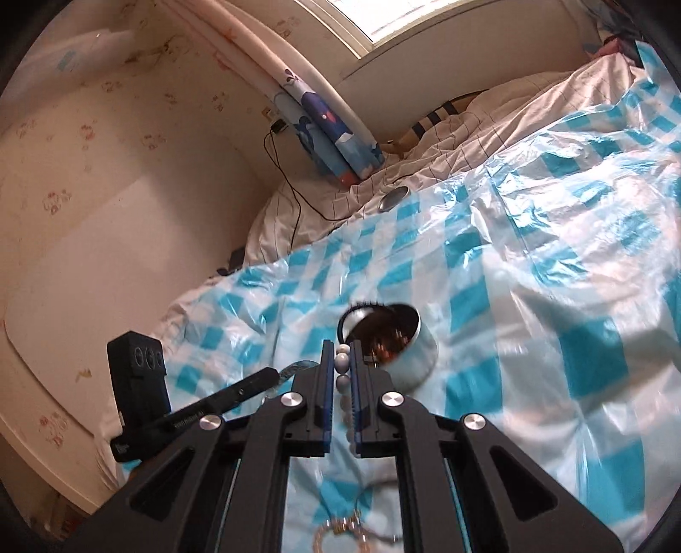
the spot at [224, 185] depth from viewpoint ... 1.071 m
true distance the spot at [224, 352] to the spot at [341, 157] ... 0.723 m
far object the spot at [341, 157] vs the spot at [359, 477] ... The spot at [341, 157]
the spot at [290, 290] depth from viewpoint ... 0.652 m
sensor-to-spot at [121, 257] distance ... 0.651 m
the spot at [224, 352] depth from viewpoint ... 0.494 m
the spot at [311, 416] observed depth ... 0.073 m
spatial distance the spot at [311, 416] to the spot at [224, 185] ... 1.242 m
